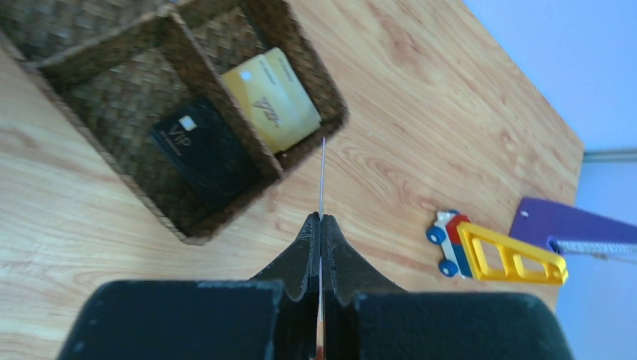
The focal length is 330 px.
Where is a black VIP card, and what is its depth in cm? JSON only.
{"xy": [193, 135], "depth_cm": 28.1}
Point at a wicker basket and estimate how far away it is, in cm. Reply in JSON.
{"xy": [118, 76], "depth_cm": 27.5}
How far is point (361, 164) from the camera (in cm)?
42.6
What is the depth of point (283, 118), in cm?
32.5
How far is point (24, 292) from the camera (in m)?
0.246
